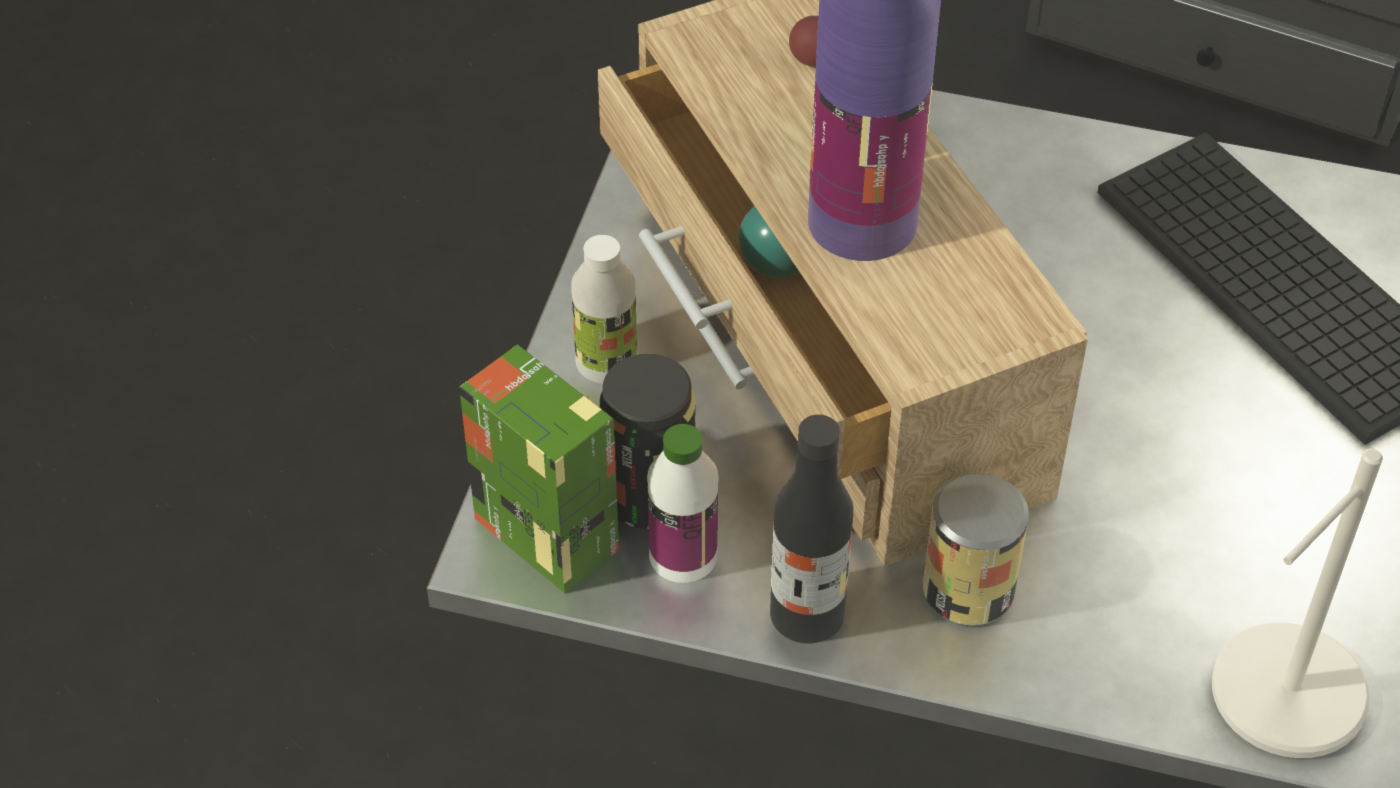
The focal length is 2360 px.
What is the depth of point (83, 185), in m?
3.524
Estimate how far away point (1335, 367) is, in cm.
203.5
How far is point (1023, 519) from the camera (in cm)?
181.1
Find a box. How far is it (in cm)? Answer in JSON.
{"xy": [541, 467], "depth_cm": 179.0}
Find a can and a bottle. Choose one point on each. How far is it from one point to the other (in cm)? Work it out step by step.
Can: pixel (974, 548), depth ≈ 179.7 cm
Bottle: pixel (603, 309), depth ≈ 196.8 cm
Difference across the image ≈ 34.6 cm
Depth difference = 196.8 − 179.7 = 17.1 cm
Total distance = √(difference across the image² + depth difference²) = √(34.6² + 17.1²) = 38.6 cm
